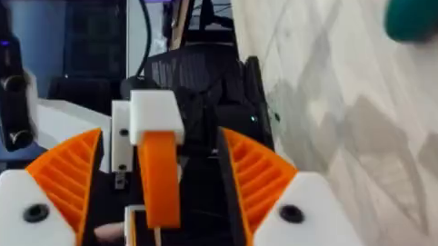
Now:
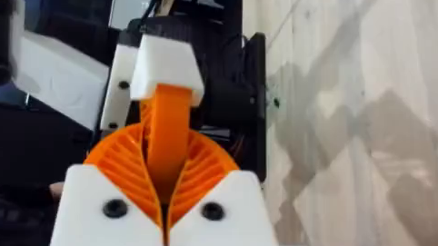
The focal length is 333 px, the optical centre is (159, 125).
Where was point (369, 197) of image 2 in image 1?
[364, 193]
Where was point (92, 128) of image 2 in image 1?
[107, 171]
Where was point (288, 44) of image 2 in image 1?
[277, 63]
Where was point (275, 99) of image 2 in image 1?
[275, 113]
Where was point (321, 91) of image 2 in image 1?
[310, 101]
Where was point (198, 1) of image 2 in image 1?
[206, 28]
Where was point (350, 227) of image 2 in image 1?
[355, 224]
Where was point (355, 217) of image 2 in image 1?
[358, 214]
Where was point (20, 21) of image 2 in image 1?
[34, 92]
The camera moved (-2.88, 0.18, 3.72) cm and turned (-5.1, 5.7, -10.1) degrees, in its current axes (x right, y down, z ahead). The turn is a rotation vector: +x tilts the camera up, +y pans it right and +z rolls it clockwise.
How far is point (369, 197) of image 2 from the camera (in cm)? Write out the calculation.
In image 1: (364, 193)
Lens distortion: small
With the camera's turn undone = (364, 193) rotated by (5.1, -5.7, 10.1) degrees = (307, 190)
Parallax in x = 307 - 369 = -62 px
Pixels from centre = 307 - 159 = 148 px
Depth = (focal length × move right - pixels from centre × move ahead) / parallax = (333 × (-2.88) - 148 × 3.72) / (-62) = (-959.04 - 550.56) / (-62) = -1509.6 / (-62) = 24.3 cm
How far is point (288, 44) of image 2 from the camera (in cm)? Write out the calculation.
In image 1: (277, 63)
Lens distortion: small
With the camera's turn undone = (277, 63) rotated by (5.1, -5.7, 10.1) degrees = (254, 53)
Parallax in x = 254 - 288 = -34 px
Pixels from centre = 254 - 159 = 95 px
Depth = (focal length × move right - pixels from centre × move ahead) / parallax = (333 × (-2.88) - 95 × 3.72) / (-34) = (-959.04 - 353.4) / (-34) = -1312.44 / (-34) = 38.6 cm
